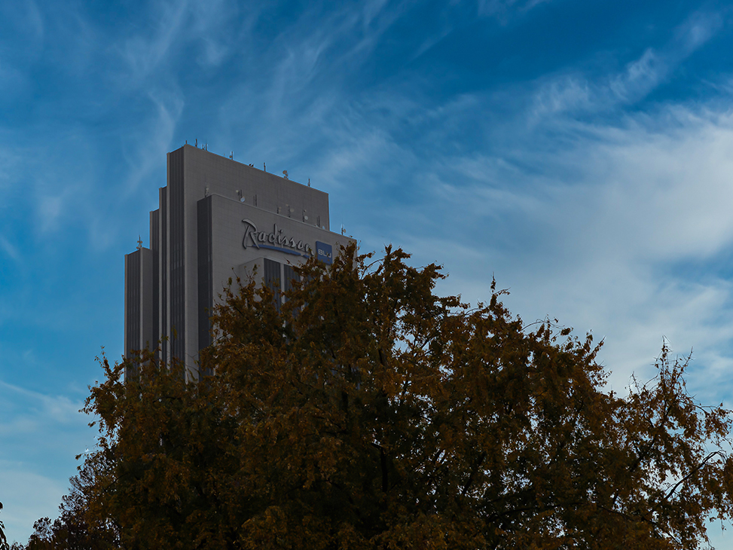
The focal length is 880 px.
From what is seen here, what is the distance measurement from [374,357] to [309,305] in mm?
5001

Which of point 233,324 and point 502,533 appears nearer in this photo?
point 502,533

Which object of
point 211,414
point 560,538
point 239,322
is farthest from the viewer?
point 239,322

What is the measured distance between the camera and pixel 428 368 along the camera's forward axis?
62.1ft

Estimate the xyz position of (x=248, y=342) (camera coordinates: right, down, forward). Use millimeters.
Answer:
(-3455, 1981, 25461)

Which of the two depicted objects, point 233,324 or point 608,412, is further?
point 233,324

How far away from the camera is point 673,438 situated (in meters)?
19.6

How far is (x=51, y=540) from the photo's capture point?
12.1 meters

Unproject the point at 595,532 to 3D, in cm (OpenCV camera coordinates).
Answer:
(428, 486, 1716)

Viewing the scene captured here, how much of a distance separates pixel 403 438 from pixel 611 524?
4367 mm

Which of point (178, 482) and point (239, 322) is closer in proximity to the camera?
point (178, 482)

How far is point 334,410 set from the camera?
17985mm

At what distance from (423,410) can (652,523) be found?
5120 mm

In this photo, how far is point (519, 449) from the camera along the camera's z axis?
1862 centimetres

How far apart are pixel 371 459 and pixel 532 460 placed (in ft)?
10.9

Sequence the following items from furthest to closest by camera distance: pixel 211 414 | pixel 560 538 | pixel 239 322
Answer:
pixel 239 322 → pixel 211 414 → pixel 560 538

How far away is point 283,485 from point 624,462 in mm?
6996

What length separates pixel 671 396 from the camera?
19.9 m

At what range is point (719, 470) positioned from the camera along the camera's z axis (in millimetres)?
19473

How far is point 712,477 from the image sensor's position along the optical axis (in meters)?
19.4

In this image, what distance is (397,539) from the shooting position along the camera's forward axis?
54.7ft

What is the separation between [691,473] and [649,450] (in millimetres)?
1006

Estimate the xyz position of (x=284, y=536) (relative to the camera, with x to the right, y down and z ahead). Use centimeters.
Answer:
(-157, 497, 1675)
